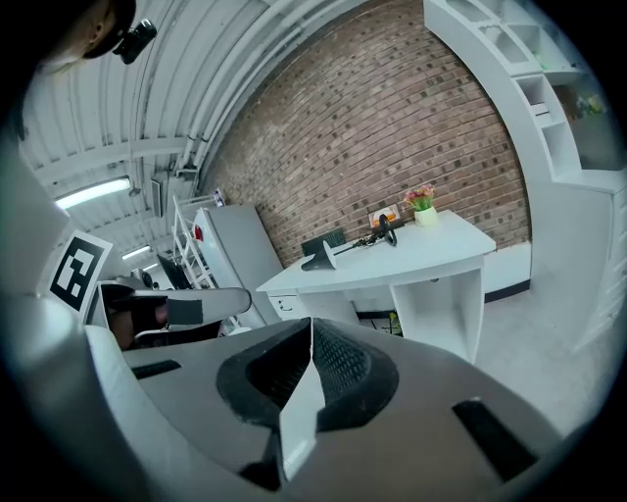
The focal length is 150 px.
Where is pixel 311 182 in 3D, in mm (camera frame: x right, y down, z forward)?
(-25, -516, 1101)

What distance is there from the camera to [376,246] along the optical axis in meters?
0.688

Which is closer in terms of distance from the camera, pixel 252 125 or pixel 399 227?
pixel 399 227

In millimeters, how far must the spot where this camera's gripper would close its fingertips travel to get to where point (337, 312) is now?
1007

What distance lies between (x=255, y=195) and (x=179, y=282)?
6.375 feet

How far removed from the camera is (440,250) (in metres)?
0.368

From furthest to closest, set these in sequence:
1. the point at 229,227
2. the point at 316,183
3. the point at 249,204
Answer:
the point at 249,204 > the point at 229,227 > the point at 316,183

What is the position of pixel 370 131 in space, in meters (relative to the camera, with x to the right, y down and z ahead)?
(0.355, -0.736, 0.756)

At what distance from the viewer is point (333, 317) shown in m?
0.969

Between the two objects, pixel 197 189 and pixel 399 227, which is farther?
pixel 197 189

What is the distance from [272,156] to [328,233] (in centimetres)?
86.1

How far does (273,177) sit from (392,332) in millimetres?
1598

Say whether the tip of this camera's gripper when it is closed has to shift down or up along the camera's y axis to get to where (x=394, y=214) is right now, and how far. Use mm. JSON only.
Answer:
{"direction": "up", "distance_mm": 255}

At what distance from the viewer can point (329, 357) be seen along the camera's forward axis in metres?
0.082

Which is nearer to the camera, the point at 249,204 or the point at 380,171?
the point at 380,171

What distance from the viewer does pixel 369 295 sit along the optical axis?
3.414 feet

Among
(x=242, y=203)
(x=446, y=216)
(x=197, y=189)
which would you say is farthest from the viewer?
(x=197, y=189)

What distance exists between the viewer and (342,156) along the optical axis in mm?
909

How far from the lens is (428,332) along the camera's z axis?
0.683 m

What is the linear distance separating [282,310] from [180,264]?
2726 millimetres

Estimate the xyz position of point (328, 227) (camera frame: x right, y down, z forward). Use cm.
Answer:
(11.5, -16.7, 116.6)

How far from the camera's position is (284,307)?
895mm

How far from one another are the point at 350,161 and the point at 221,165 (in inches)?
66.04

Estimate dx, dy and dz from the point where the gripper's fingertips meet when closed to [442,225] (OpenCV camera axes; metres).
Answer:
(0.548, -0.150, 0.402)

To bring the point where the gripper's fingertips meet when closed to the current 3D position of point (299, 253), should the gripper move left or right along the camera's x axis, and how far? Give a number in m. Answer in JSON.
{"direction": "left", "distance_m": 0.138}

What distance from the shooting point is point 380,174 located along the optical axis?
833mm

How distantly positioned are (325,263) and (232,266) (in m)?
0.856
